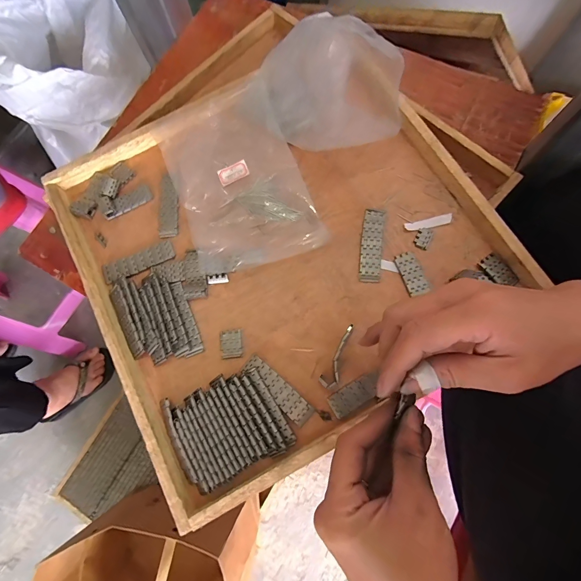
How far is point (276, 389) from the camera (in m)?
0.32
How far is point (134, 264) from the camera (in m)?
0.36
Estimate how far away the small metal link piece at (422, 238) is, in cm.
34.5
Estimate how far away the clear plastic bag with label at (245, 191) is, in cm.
36.8
